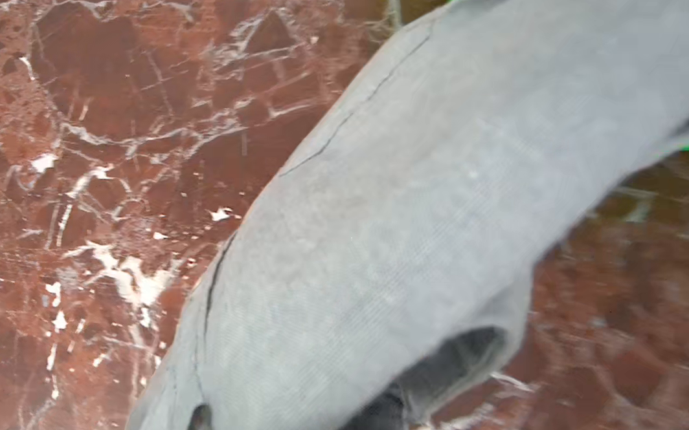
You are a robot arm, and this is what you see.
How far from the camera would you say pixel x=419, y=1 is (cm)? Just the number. 39.9
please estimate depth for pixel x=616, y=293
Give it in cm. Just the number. 36.8
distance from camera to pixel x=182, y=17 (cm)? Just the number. 36.2
